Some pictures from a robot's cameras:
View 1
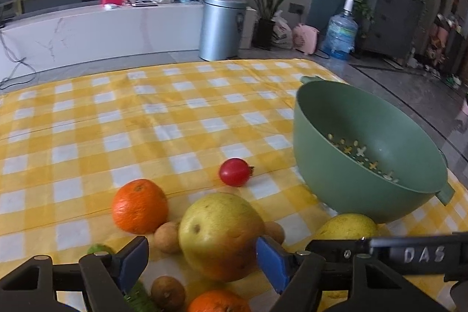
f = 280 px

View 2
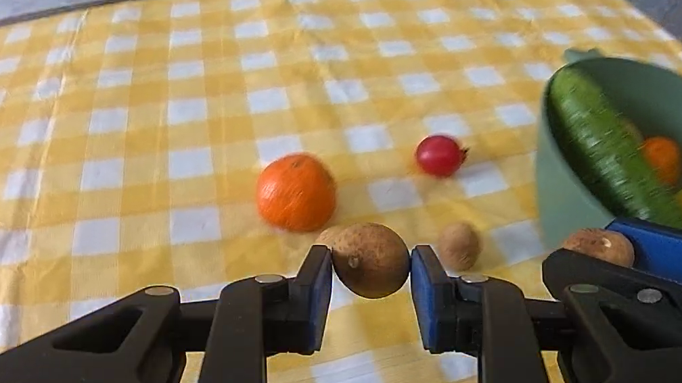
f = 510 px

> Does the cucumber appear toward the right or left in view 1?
left
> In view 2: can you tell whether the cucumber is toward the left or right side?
right
